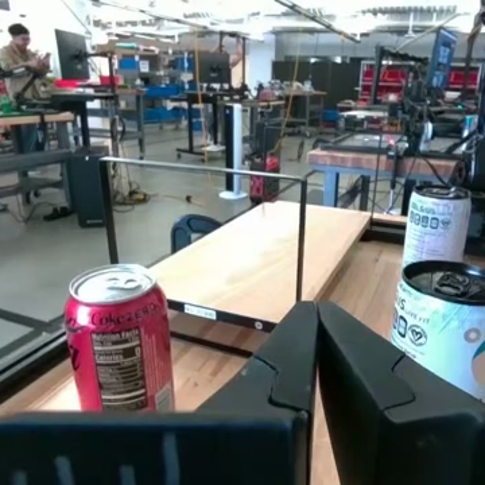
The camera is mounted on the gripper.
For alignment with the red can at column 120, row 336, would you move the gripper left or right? left
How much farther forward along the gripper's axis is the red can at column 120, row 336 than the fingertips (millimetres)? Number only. 134
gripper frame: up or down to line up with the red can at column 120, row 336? down
